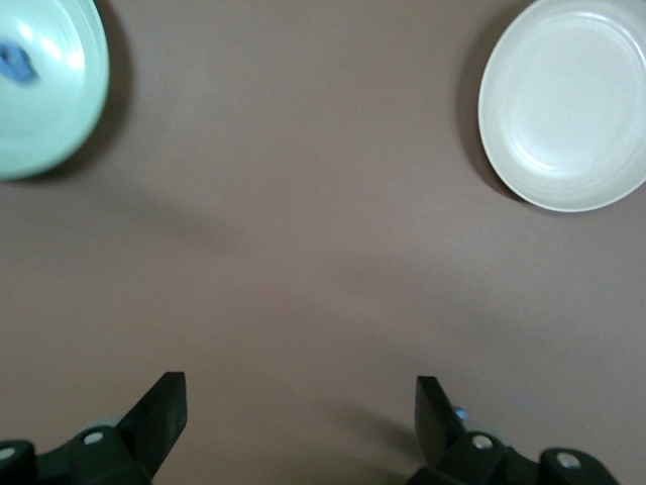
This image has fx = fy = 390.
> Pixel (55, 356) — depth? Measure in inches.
Roughly 15.1 inches.
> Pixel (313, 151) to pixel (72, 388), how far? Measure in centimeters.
Roughly 33.7 centimeters.
